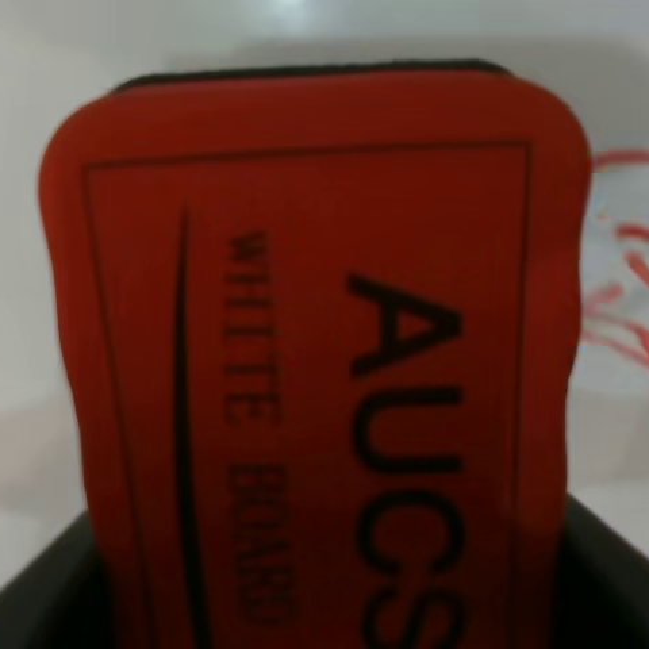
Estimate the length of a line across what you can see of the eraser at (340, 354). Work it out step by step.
True size ~ 5.7 cm
Edges: (62, 354), (575, 354)
Size in pixels = 575 - 62 = 513 px
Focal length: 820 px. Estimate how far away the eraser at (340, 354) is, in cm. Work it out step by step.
Distance = focal length * true size / size in pixels = 820 * 5.7 / 513 = 9.1 cm
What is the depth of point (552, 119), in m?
0.085
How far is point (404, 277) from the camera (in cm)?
8.9
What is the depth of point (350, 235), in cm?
8.8
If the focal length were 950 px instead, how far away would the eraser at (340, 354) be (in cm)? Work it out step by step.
Distance = focal length * true size / size in pixels = 950 * 5.7 / 513 = 10.6 cm
